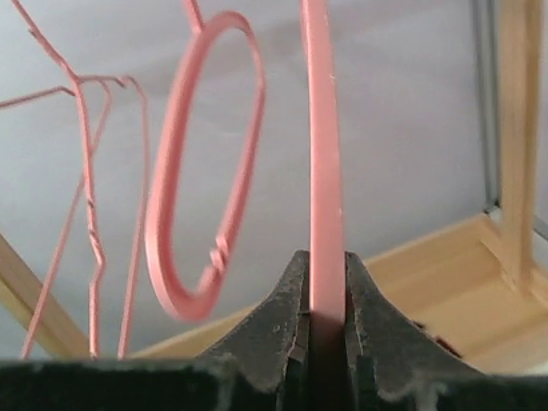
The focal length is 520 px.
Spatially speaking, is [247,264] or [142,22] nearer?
[142,22]

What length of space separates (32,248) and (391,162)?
20.75 inches

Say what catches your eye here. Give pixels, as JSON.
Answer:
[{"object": "held hanger", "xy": [319, 83]}]

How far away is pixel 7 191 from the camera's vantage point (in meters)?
0.677

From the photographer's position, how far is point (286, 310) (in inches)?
3.93

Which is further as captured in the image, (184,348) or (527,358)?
(184,348)

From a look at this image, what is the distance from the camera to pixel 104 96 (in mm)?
649

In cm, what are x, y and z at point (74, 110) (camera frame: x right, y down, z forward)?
(-23.7, -11.4, 65.0)

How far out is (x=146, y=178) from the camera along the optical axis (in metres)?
0.715

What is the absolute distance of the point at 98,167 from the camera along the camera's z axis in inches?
27.29

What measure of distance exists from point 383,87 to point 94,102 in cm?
38.8

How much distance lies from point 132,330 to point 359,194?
413mm

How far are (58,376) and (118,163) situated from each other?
689 millimetres

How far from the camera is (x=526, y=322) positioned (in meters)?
0.653

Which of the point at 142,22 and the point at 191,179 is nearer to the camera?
the point at 142,22

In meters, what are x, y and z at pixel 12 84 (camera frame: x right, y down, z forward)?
(-0.292, -0.136, 0.618)

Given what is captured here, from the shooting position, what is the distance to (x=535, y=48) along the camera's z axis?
47.0 cm

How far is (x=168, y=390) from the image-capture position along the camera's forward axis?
35mm
